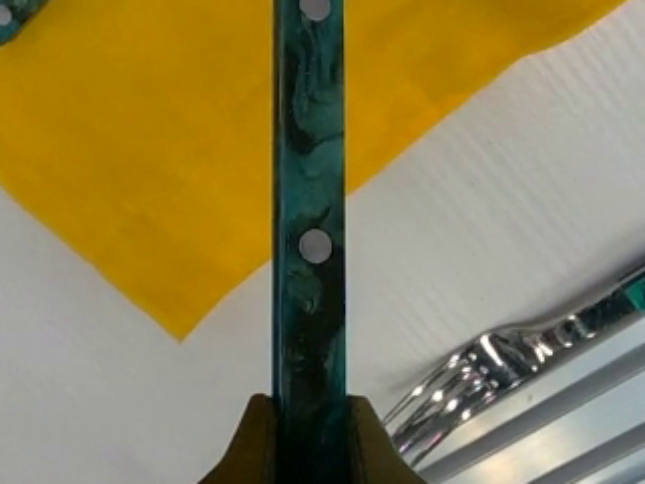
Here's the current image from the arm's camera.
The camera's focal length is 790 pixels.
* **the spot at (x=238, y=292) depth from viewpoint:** 287mm.
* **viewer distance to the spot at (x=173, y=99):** 255mm.
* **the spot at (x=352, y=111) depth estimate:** 250mm.
